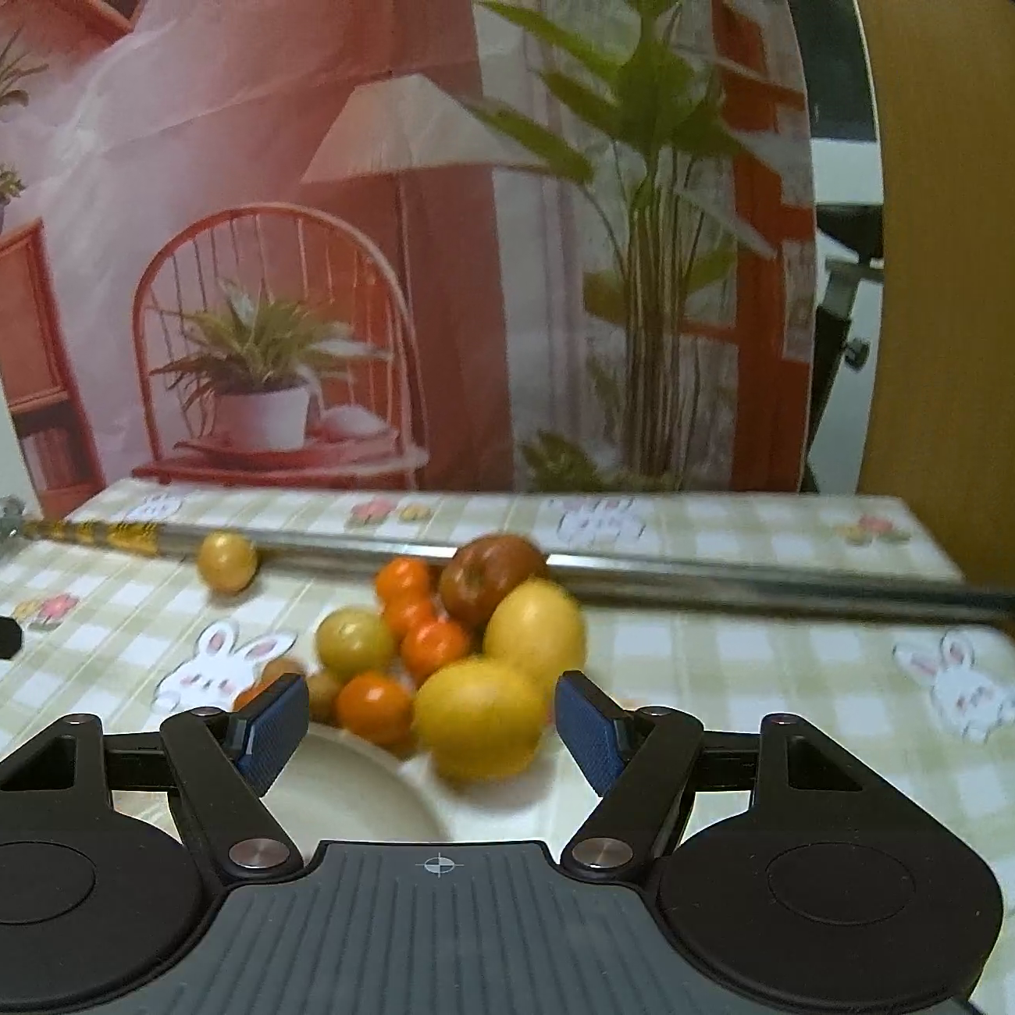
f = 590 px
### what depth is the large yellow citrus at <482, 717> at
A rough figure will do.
Roughly 0.25 m from the viewpoint.

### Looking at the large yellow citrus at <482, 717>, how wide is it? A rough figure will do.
Somewhere near 0.06 m.

